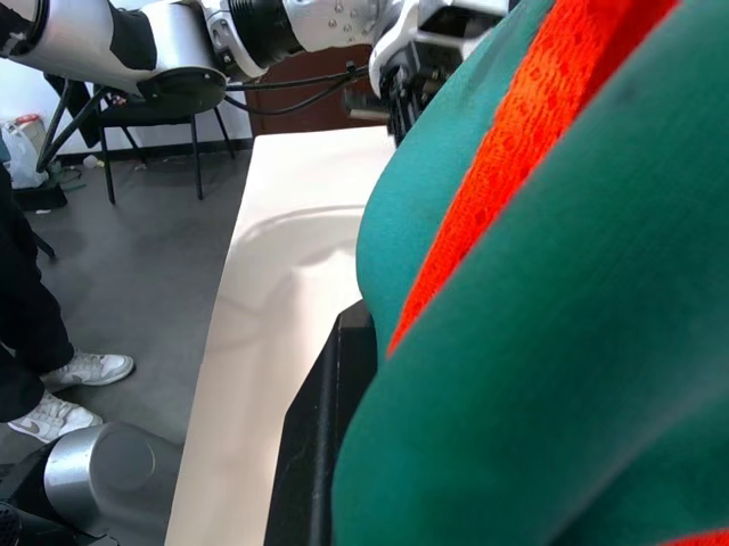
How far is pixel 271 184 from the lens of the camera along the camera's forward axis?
0.528 meters

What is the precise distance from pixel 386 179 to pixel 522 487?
0.060 metres

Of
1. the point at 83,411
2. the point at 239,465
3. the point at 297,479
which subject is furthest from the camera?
the point at 83,411

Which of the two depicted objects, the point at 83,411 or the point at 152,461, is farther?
the point at 83,411

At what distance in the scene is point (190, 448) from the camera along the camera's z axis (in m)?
0.263

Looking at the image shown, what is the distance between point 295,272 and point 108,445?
0.676ft

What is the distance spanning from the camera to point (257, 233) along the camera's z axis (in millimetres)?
445

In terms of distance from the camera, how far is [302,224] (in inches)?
17.76

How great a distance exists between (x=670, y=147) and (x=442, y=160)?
0.131ft

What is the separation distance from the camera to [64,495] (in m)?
0.330

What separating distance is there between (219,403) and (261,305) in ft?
0.304

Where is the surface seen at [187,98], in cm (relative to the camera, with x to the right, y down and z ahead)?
(-12.5, -12.7, 32.7)

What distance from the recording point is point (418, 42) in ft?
0.811

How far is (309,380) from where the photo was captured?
0.238ft

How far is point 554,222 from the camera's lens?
0.152 ft

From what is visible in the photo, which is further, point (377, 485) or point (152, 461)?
point (152, 461)

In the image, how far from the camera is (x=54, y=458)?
342 millimetres

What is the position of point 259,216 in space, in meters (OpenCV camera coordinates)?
(-0.104, -0.058, 0.473)

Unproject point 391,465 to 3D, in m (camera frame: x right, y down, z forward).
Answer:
(0.004, 0.024, 0.056)

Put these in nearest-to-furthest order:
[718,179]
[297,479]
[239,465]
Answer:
[718,179] < [297,479] < [239,465]

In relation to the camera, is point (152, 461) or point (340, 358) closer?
point (340, 358)

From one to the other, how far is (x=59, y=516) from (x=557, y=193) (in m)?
0.419

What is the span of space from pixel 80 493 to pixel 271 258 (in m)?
0.232
